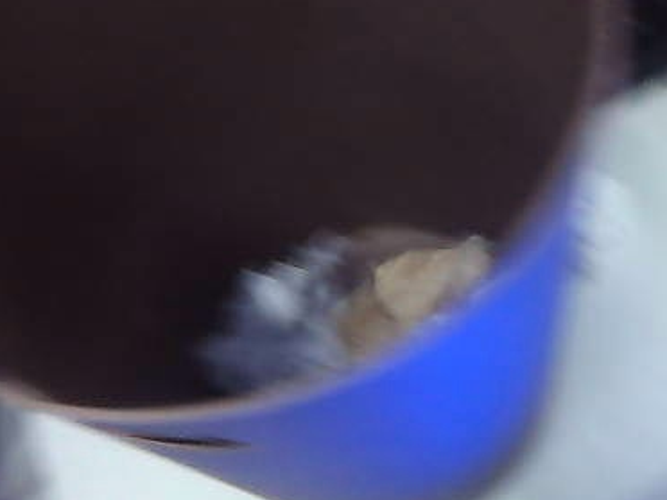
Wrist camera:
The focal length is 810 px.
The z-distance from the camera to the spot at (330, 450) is 0.20 meters.
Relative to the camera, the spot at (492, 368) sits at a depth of 0.20 meters.
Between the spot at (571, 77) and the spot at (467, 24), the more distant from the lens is the spot at (467, 24).
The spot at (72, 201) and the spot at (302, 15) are 0.11 meters apart.
